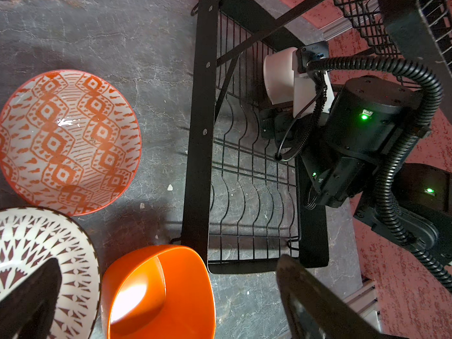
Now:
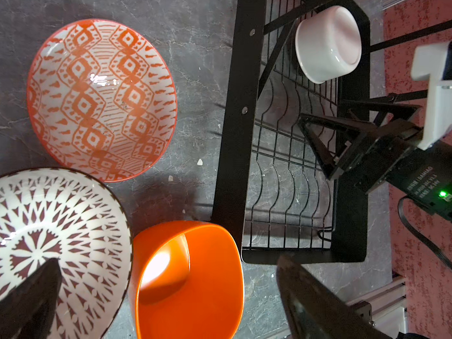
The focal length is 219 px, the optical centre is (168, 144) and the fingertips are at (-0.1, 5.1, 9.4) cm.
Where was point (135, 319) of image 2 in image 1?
out of view
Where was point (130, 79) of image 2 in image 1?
[98, 117]
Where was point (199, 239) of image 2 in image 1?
[172, 262]
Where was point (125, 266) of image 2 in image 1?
[94, 296]
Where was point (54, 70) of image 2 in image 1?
[23, 114]
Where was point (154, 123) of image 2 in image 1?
[121, 155]
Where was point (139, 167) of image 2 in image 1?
[107, 198]
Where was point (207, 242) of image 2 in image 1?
[179, 265]
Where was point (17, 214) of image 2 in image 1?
out of view
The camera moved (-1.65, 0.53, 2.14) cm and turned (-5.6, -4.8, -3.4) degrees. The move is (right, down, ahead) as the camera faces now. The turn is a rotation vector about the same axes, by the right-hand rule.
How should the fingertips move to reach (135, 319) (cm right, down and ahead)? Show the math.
Match in image 1: out of view, so can't triangulate
Estimated depth ≈ 16.6 cm
Right of the camera ≈ -2.6 cm
Down from the camera ≈ 12.5 cm
Offset = (right, down, depth) − fingertips = (-2.6, 12.5, 16.6) − (-0.1, 5.1, 9.4) = (-2.5, 7.4, 7.2) cm
Would closing now pinch that exact spot? no
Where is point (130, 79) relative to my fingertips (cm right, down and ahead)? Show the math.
Match in image 1: (98, 117)
Lens distortion: small, but non-square pixels can throw off triangulation
Estimated depth ≈ 21.5 cm
Right of the camera ≈ -3.7 cm
Down from the camera ≈ -5.9 cm
Offset = (right, down, depth) − fingertips = (-3.7, -5.9, 21.5) − (-0.1, 5.1, 9.4) = (-3.6, -11.0, 12.1) cm
Would closing now pinch that exact spot? no
